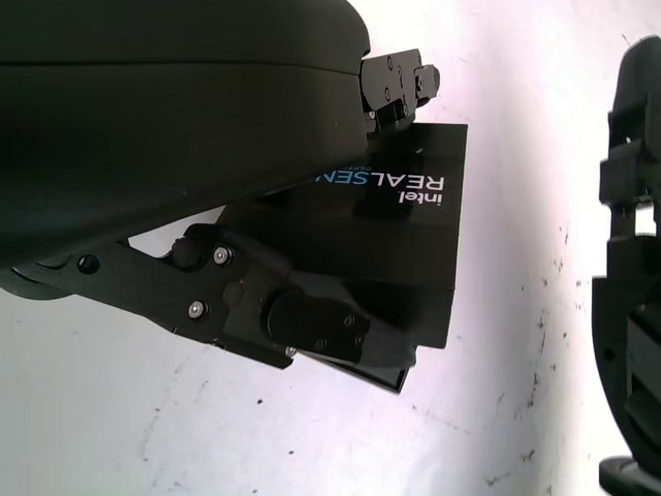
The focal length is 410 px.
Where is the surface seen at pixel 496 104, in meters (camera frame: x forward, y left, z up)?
(0.304, -0.126, 0.105)

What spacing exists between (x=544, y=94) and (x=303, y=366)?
0.919 feet

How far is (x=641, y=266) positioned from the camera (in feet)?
0.577

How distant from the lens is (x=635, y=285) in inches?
6.85

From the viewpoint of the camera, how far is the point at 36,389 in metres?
0.200

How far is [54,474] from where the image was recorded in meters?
0.195

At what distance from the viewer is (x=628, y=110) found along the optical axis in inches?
7.20

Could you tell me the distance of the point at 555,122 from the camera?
31.8cm

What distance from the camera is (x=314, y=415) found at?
228mm

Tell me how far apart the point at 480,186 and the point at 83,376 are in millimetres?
270

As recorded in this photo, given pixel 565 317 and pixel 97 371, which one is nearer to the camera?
pixel 97 371

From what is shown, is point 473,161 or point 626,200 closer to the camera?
point 626,200

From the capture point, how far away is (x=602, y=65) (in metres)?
0.347

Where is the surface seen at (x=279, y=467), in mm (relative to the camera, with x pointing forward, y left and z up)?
(219, 28, -122)

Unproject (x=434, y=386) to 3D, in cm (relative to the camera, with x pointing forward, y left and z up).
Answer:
(25.0, -6.5, -8.9)

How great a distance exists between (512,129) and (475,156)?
0.044 m

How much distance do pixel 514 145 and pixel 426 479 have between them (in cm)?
23.8

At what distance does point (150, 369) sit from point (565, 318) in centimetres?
27.2

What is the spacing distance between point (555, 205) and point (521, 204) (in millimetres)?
31

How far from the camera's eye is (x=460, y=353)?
25.9cm
